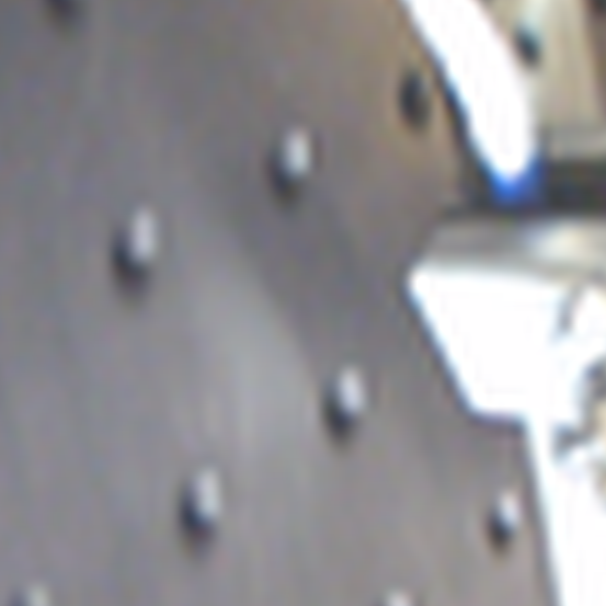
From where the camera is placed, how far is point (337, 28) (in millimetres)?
159

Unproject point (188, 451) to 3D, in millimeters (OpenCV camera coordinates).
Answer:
(-13, 13, 143)

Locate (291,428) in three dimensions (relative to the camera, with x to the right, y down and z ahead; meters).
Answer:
(-0.001, 0.012, 0.153)

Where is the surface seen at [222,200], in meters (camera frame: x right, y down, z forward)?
(-0.010, -0.009, 0.147)

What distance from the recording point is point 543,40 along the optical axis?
18.2cm

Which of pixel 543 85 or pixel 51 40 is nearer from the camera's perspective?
pixel 51 40

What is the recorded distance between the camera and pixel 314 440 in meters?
0.155

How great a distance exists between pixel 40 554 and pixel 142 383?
0.064 ft

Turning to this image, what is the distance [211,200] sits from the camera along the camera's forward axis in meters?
0.145

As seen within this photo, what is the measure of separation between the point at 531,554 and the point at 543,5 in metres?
0.063

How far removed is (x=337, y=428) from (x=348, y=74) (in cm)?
3.5

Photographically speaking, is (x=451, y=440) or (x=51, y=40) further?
(x=451, y=440)

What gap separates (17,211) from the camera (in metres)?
0.129

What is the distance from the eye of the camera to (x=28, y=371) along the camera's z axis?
5.09 inches

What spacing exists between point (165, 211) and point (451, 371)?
1.98 inches

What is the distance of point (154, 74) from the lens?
14.0 centimetres

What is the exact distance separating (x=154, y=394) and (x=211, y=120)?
0.026m

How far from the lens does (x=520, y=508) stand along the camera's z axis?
0.596 ft

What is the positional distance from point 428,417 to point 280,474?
0.088 ft

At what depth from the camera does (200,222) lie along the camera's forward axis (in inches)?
5.68
